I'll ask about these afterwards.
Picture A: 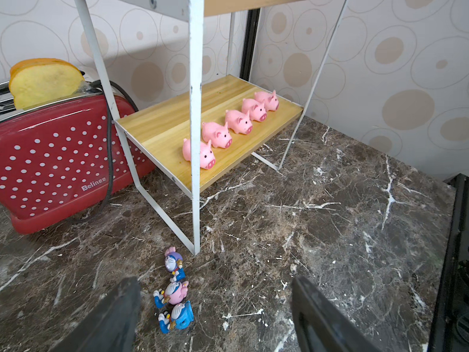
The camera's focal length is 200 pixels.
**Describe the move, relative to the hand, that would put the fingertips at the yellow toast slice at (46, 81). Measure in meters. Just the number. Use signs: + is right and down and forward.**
-0.258, -0.070, 0.271

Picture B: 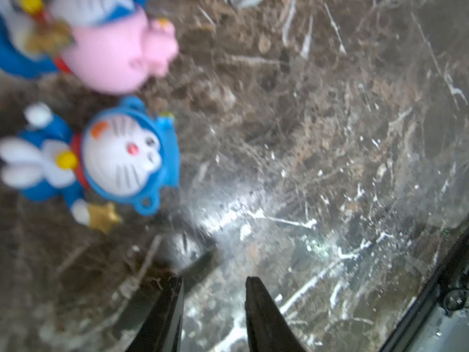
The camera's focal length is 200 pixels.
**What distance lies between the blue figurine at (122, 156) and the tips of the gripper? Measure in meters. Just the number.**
0.072

